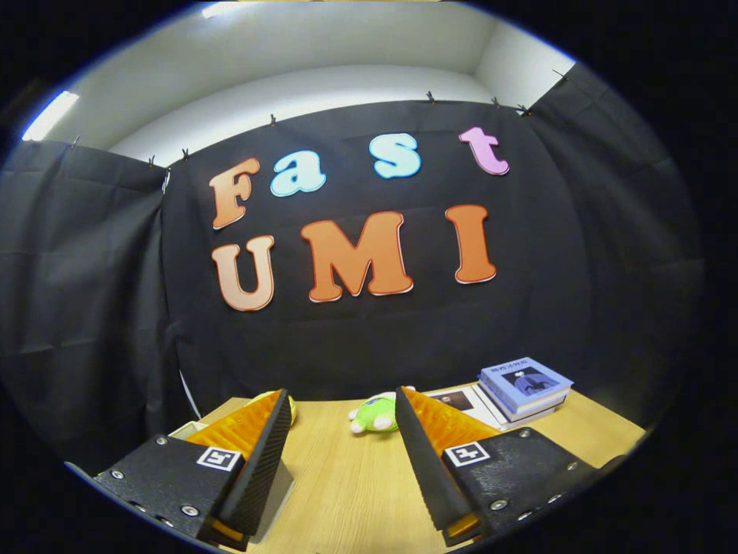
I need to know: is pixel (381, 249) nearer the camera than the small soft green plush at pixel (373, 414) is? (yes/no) No.
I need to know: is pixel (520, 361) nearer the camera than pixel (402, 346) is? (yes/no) Yes.
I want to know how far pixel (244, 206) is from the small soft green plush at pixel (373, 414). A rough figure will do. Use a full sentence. Pixel (244, 206) and the small soft green plush at pixel (373, 414) sit about 39 inches from each other.
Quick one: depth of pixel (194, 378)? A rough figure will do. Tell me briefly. Along the camera's viewing axis, pixel (194, 378) is 34 inches out.
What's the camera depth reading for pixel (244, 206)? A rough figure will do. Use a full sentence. Relative to the camera, pixel (244, 206) sits at a depth of 37 inches.
